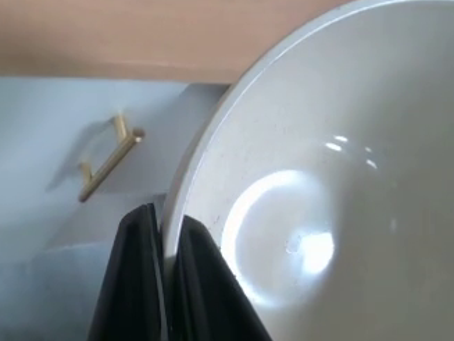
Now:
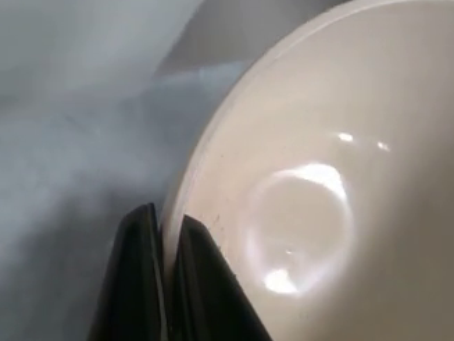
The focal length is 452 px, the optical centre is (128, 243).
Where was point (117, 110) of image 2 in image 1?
[14, 268]
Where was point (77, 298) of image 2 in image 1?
out of view
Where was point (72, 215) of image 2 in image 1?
out of view
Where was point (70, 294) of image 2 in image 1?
out of view
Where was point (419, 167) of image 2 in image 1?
hidden
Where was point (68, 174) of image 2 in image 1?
out of view
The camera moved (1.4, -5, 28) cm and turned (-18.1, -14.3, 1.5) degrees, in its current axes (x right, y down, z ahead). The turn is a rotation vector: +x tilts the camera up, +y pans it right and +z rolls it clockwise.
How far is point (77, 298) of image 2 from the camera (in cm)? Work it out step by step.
In image 1: out of view, so can't triangulate
Depth by eye ≈ 70.3 cm
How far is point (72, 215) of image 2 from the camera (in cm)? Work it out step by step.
In image 1: out of view, so can't triangulate
Depth by eye ≈ 67.8 cm
